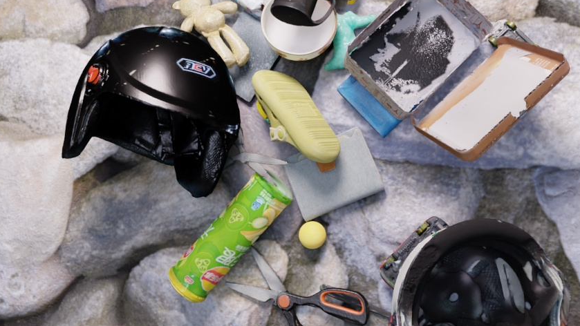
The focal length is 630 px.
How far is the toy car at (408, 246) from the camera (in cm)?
90.2
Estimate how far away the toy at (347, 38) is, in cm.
97.0
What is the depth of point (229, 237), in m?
0.92
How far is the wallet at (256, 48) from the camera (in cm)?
101.3
